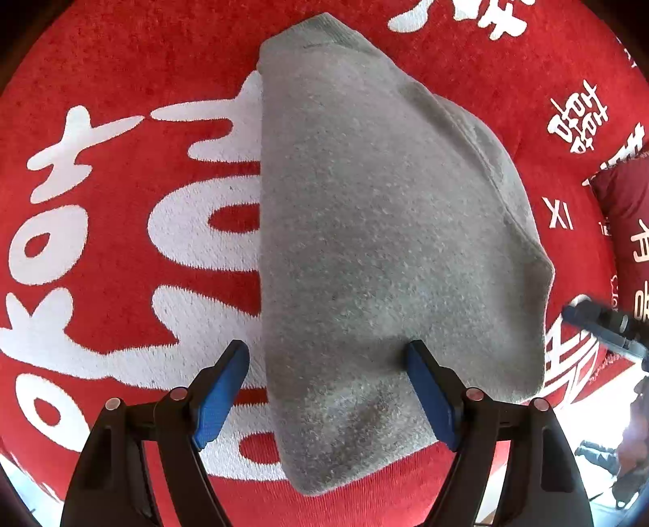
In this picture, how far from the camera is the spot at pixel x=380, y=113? roughly 12.1 cm
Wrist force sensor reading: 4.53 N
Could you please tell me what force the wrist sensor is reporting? 4.53 N
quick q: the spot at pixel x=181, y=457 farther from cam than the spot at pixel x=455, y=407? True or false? false
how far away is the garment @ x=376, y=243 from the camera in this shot roughly 10.4 cm
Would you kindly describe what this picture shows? A folded piece of grey fabric lies on a plush red surface with white lettering, with black gripper fingers with blue pads reaching in from the bottom edge.
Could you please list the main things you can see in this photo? Folded grey fabric, red surface with white lettering, dark red cushion, black grippers
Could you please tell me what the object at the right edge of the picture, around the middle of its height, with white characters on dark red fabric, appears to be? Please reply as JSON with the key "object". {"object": "dark red cushion"}
